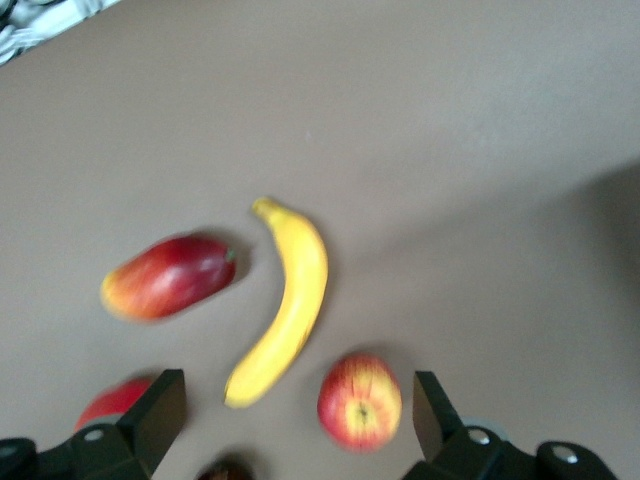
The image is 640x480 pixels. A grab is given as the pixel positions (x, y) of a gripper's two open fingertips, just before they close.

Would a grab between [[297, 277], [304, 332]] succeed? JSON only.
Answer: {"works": false, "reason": "too_narrow"}

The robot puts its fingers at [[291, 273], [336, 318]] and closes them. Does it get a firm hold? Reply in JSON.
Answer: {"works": false, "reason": "finger_hits_object"}

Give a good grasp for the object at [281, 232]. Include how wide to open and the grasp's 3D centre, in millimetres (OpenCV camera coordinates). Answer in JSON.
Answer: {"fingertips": [[267, 302], [331, 312]], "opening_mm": 60, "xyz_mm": [-22, 59, 364]}

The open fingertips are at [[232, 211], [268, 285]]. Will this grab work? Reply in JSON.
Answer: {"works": false, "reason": "misses"}

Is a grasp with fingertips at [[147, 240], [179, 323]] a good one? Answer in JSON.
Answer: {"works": true}

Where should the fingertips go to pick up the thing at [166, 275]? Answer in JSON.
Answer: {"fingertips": [[151, 235], [195, 317]]}

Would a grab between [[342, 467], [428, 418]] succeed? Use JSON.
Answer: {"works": false, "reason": "misses"}

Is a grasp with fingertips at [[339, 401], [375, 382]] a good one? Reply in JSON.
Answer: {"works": false, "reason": "too_narrow"}

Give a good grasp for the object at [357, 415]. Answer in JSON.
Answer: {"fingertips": [[308, 398], [409, 390]]}

